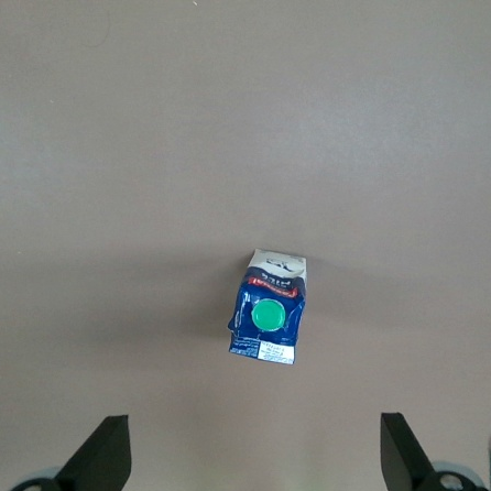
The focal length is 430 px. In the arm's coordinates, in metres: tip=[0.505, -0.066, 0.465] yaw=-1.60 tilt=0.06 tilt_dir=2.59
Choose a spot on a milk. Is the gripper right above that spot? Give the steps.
Milk: pixel (271, 311)
Going straight down, the gripper lands at: (282, 253)
Gap right in the image ≈ -0.008 m
Gap up in the image ≈ -0.032 m
Image right, in the arm's axes = (cos(yaw), sin(yaw)) = (cos(-1.60), sin(-1.60)) = (-0.029, -1.000)
Image up, in the arm's axes = (-sin(yaw), cos(yaw)) = (1.000, -0.029)
Move = gap right × image right + gap up × image up = -0.008 × (-0.029, -1.000) + (-0.032) × (1.000, -0.029) = (-0.032, 0.009) m
Target = tip + move = (0.505, -0.066) + (-0.032, 0.009) = (0.473, -0.057) m
Length of the move = √((-0.032)² + 0.009²) = 0.033 m
Lined up (within 0.02 m)? 0.033 ≥ 0.02, so no
